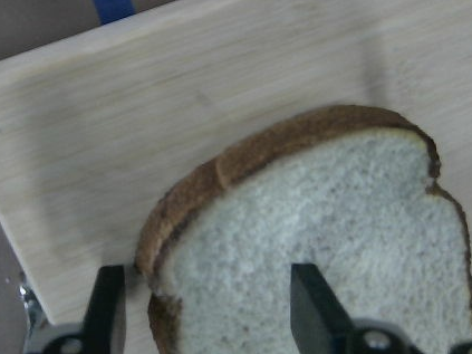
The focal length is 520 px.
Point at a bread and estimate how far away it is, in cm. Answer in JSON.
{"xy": [334, 189], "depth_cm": 14.6}
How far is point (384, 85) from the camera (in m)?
0.15
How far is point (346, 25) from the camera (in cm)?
14.5
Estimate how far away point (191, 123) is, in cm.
14.3
